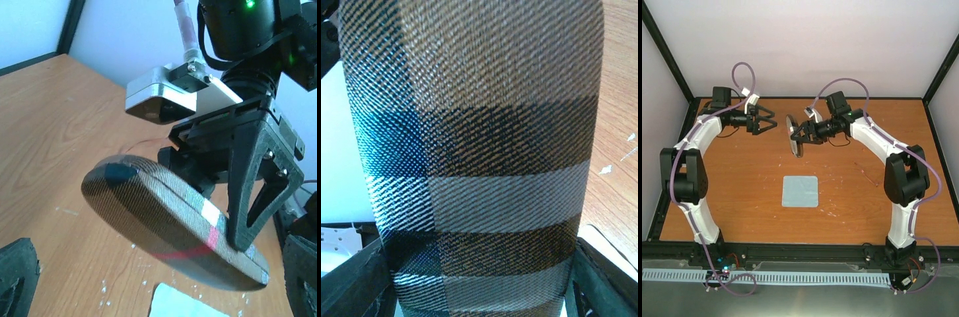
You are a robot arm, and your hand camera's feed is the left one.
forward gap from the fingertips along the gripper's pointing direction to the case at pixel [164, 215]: 3.6 cm
